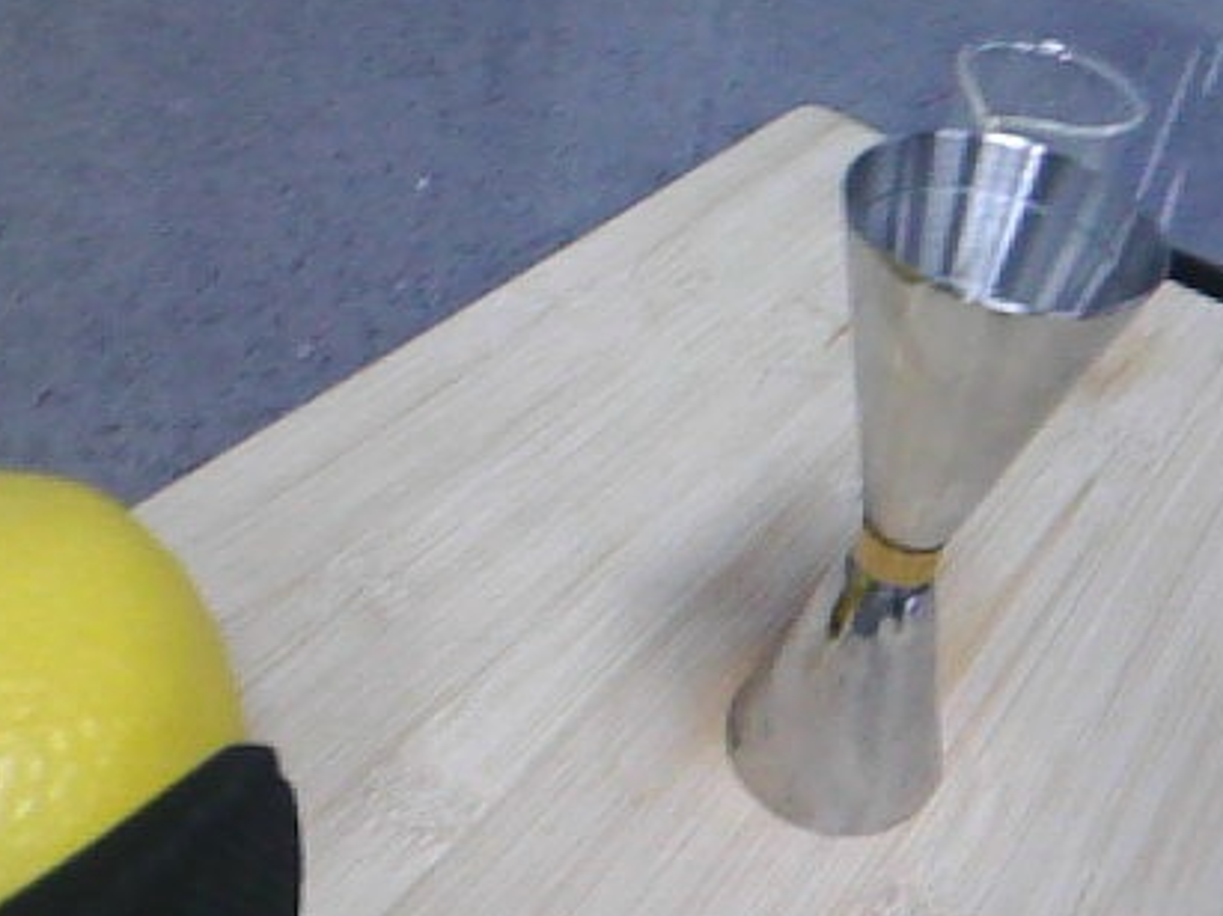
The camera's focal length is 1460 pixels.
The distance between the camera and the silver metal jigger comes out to 0.23 m.
